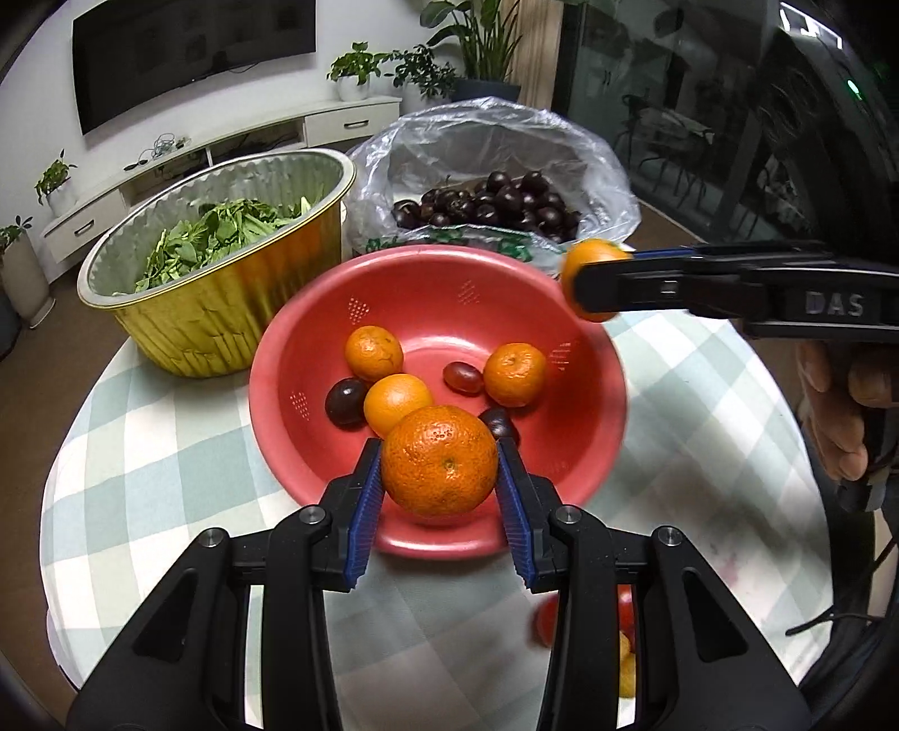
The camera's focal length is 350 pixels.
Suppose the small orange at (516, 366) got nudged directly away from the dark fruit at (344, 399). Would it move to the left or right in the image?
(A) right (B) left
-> (A) right
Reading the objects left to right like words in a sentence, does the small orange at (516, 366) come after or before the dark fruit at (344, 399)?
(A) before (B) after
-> (B) after
